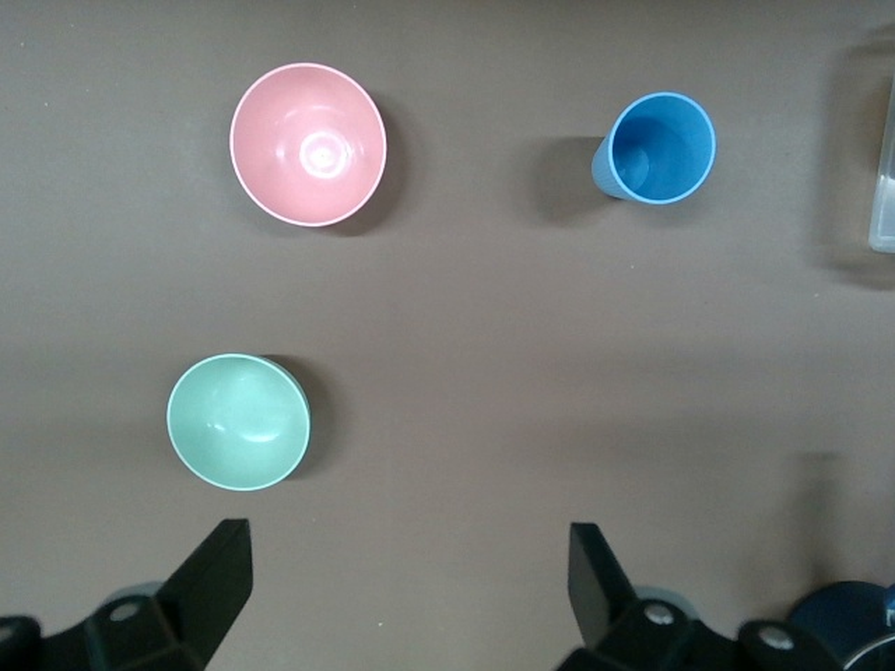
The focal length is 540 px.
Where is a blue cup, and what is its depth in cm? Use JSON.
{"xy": [653, 160], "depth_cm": 50.0}
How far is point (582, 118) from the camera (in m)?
0.509
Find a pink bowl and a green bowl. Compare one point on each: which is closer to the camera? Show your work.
Pink bowl: pixel (305, 132), depth ≈ 49.9 cm
Green bowl: pixel (238, 408), depth ≈ 55.7 cm
Compare the depths: 49.9 < 55.7
Answer: pink bowl
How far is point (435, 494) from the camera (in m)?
0.575
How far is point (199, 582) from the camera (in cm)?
11.9
